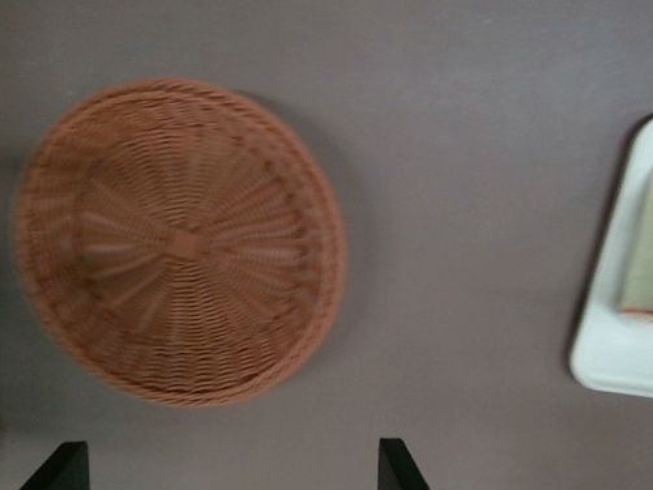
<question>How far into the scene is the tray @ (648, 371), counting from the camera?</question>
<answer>500 millimetres</answer>
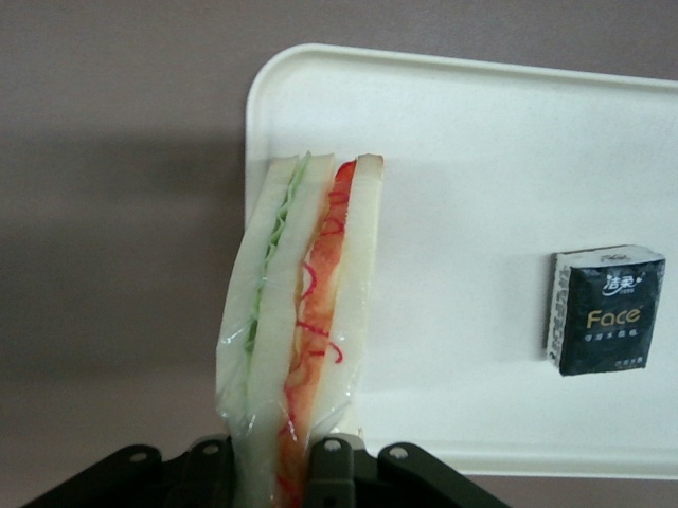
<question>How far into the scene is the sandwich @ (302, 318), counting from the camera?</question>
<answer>130 millimetres</answer>
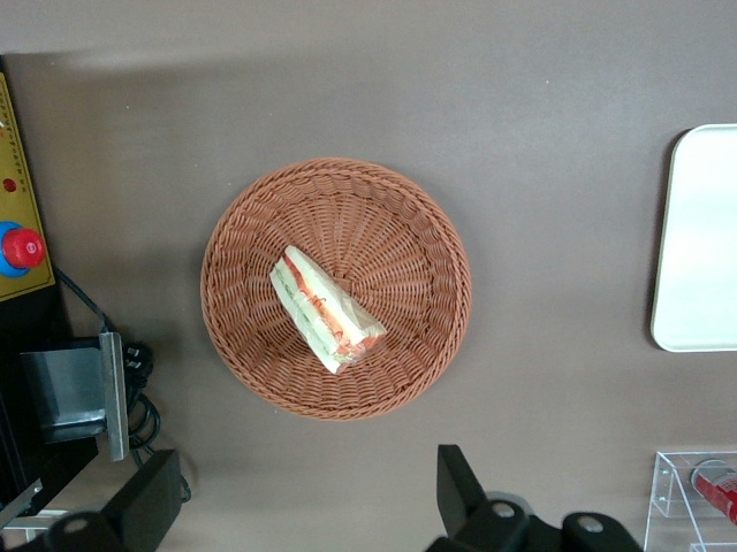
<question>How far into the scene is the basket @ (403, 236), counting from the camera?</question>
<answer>518 millimetres</answer>
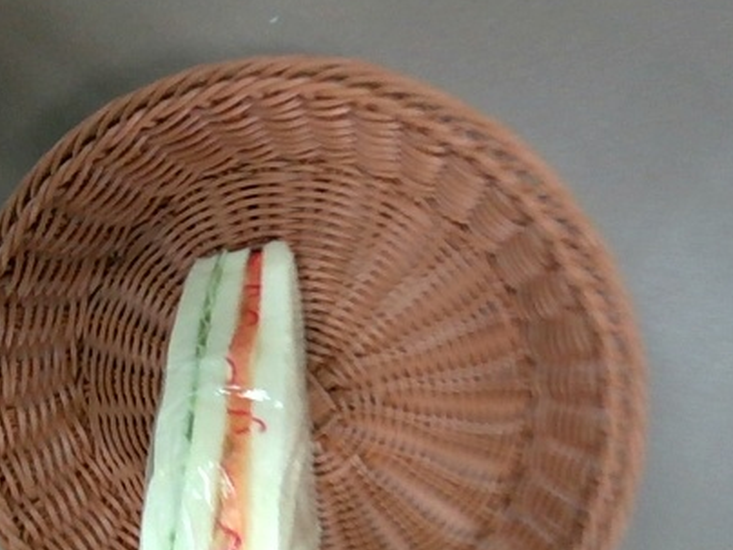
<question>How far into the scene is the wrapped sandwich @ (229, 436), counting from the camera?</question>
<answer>255 millimetres</answer>
